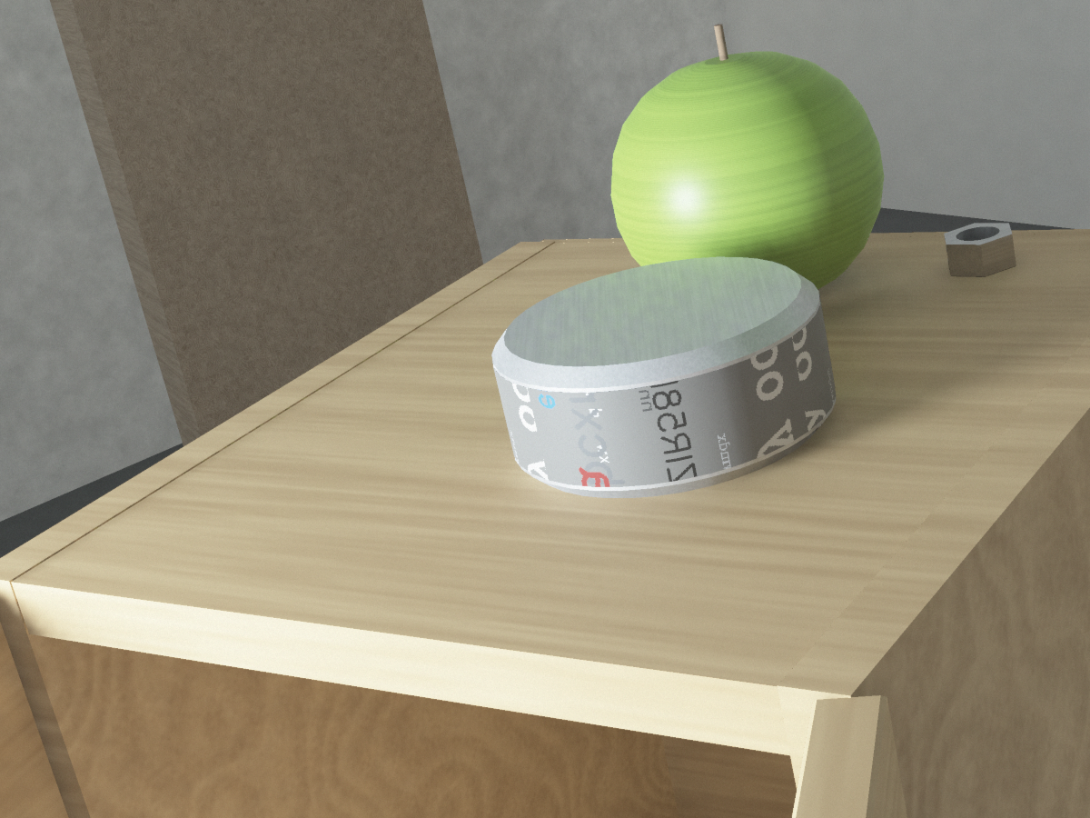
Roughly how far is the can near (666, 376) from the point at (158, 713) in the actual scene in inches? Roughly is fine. 8 inches
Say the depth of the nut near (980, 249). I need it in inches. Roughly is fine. 22 inches
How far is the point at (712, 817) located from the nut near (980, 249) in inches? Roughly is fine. 12 inches
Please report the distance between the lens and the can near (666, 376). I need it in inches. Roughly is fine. 18 inches
